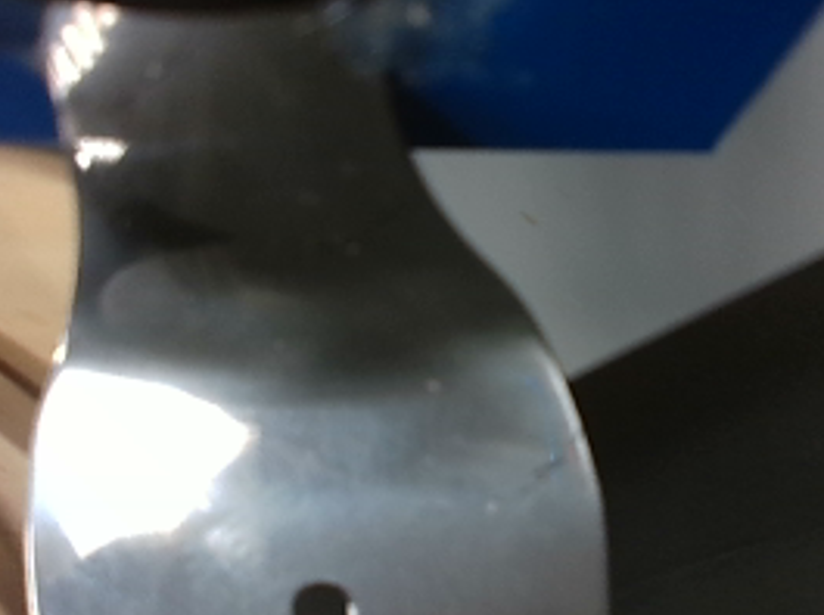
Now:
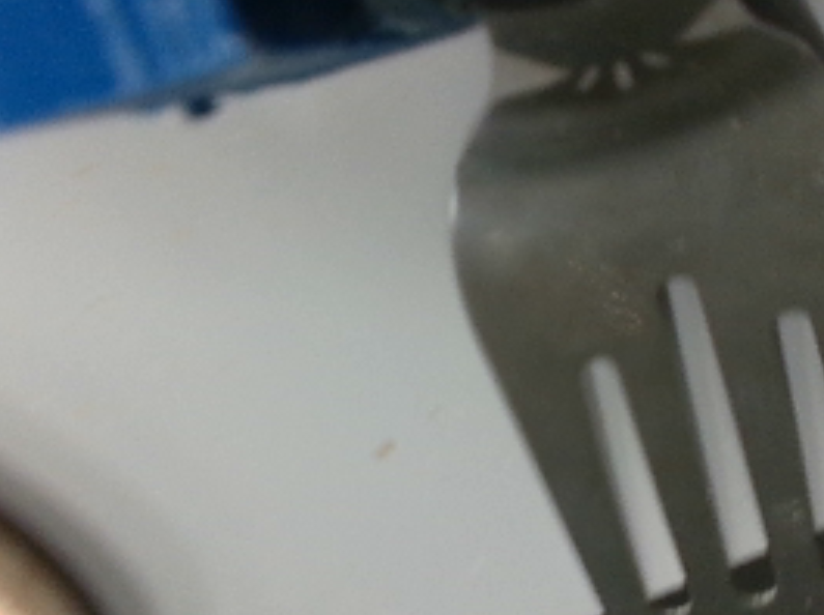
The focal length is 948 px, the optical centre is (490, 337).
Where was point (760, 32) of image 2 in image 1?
moved
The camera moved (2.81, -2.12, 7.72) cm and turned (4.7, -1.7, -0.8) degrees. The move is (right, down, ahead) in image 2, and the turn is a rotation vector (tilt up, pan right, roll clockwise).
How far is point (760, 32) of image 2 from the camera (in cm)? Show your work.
Same point in image 1: it moved, so can't triangulate
Estimated depth ≈ 7.4 cm
